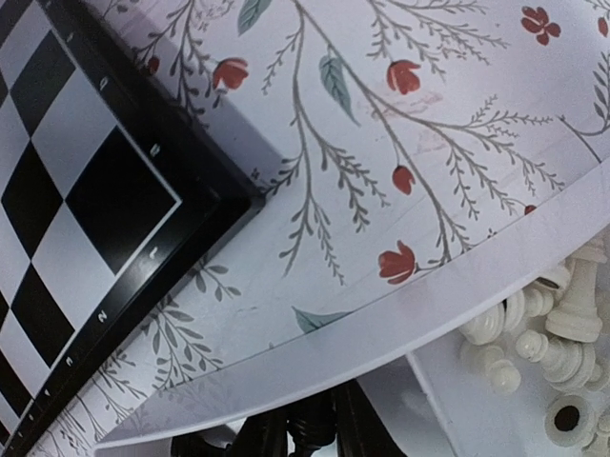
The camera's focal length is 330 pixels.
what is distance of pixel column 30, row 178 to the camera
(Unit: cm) 8.6 centimeters.
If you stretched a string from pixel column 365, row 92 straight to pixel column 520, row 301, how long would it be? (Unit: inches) 2.9 inches.
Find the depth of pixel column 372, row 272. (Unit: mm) 92 millimeters.
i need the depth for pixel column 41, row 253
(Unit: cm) 8.8 centimeters.
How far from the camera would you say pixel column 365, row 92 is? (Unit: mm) 88 millimeters.
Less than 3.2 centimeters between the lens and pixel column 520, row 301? No.
